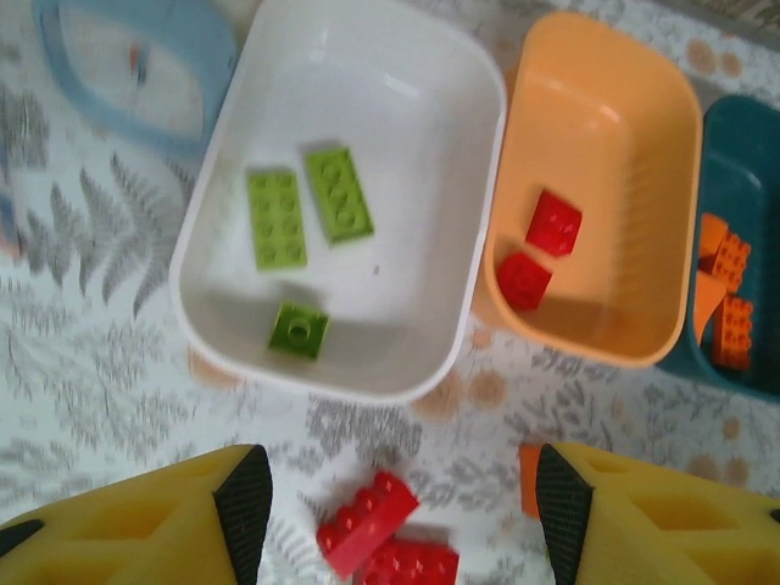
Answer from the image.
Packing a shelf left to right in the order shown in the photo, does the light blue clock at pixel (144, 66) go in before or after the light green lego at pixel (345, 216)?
Before
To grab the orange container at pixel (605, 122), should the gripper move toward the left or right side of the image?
Right
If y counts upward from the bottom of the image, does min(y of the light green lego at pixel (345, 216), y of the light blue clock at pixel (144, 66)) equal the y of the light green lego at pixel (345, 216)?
Yes
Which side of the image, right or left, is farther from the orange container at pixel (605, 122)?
Left
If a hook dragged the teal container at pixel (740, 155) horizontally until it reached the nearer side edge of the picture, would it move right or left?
Right
